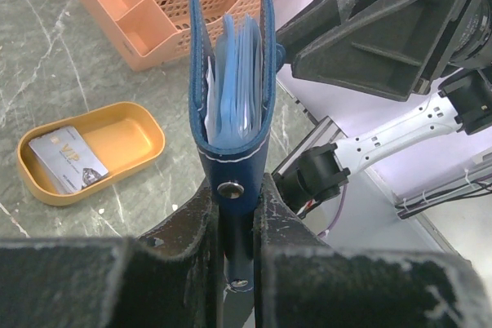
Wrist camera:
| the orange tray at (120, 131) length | 7.8 inches |
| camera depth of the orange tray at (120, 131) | 21.7 inches |
